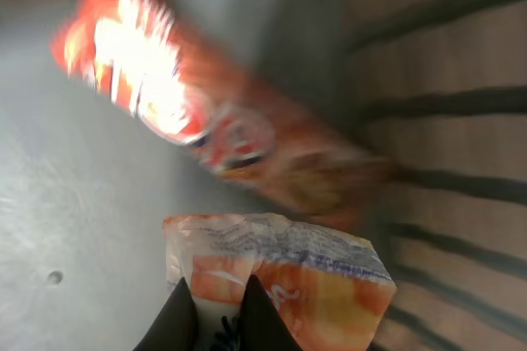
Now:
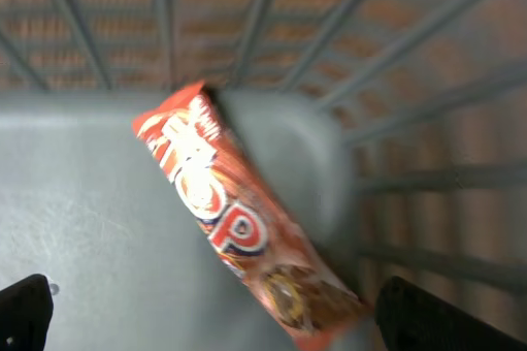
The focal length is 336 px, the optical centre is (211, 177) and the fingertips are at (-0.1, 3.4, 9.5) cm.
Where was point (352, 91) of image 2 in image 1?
out of view
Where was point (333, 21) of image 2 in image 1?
out of view
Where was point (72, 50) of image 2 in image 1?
out of view
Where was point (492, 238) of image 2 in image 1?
out of view
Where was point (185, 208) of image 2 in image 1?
[160, 136]
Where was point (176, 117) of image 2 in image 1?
[106, 17]
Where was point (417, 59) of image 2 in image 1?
out of view
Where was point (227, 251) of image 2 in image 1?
[228, 168]
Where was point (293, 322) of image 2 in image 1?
[321, 211]
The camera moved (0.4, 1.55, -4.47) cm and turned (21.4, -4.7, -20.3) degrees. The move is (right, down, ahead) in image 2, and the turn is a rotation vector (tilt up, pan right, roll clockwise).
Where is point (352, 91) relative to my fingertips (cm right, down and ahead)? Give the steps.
In image 1: out of view, so can't triangulate
Depth ≈ 17.7 cm
Right of the camera = (x − centre x) × depth ÷ focal length = (352 − 211) × 17.7 ÷ 336 = 7.4 cm
Down from the camera = (y − centre y) × depth ÷ focal length = (91 − 177) × 17.7 ÷ 336 = -4.5 cm
From the fingertips = (right, down, depth) − fingertips = (7.4, -4.5, 17.7) − (-0.1, 3.4, 9.5) = (7.5, -7.9, 8.2) cm
Is that point where the fingertips would close? no
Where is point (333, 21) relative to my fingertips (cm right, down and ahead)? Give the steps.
In image 1: out of view, so can't triangulate
Depth ≈ 13.9 cm
Right of the camera = (x − centre x) × depth ÷ focal length = (333 − 211) × 13.9 ÷ 336 = 5.0 cm
Down from the camera = (y − centre y) × depth ÷ focal length = (21 − 177) × 13.9 ÷ 336 = -6.5 cm
From the fingertips = (right, down, depth) − fingertips = (5.0, -6.5, 13.9) − (-0.1, 3.4, 9.5) = (5.1, -9.9, 4.4) cm
Is that point where the fingertips would close? no
